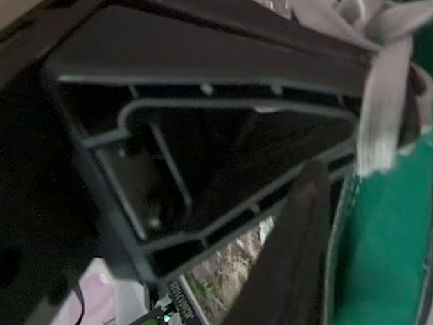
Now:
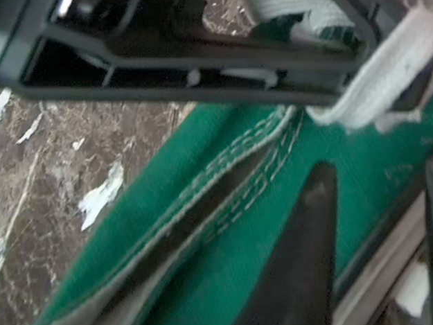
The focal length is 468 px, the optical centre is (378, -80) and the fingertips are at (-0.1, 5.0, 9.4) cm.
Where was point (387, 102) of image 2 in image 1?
[393, 142]
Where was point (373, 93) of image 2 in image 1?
[376, 136]
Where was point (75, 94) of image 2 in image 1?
[194, 261]
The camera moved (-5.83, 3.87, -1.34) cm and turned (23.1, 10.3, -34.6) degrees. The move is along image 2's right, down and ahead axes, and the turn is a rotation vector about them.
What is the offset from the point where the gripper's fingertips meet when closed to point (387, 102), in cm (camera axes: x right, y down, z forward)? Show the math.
In image 1: (393, 142)
Lens distortion: small
Without the rotation = (393, 142) rotated by (-23.1, -10.3, 34.6) degrees = (50, 374)
Shift in x = 50 - 387 = -337 px
Pixels from centre = 50 - 378 = -328 px
Depth = (focal length * move right - pixels from centre * move ahead) / shift = (468 * (-5.83) - (-328) * (-1.34)) / (-337) = (-2728.44 - 439.52) / (-337) = -3167.96 / (-337) = 9.4 cm
Right of the camera: about 0.2 cm
Down from the camera: about 3.4 cm
Offset = (right, down, depth) - fingertips = (0.2, 3.4, 9.4) - (-0.1, 5.0, 9.4) = (0.3, -1.6, 0.0) cm
Between the fingers? maybe
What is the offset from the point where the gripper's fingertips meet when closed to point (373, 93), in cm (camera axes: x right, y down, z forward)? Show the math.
In image 1: (376, 136)
Lens distortion: small
Without the rotation = (376, 136) rotated by (-23.1, -10.3, 34.6) degrees = (37, 351)
Shift in x = 37 - 373 = -336 px
Pixels from centre = 37 - 378 = -341 px
Depth = (focal length * move right - pixels from centre * move ahead) / shift = (468 * (-5.83) - (-341) * (-1.34)) / (-336) = (-2728.44 - 456.94) / (-336) = -3185.38 / (-336) = 9.5 cm
Right of the camera: about -0.1 cm
Down from the camera: about 3.3 cm
Offset = (right, down, depth) - fingertips = (-0.1, 3.3, 9.5) - (-0.1, 5.0, 9.4) = (0.0, -1.7, 0.1) cm
Between the fingers? maybe
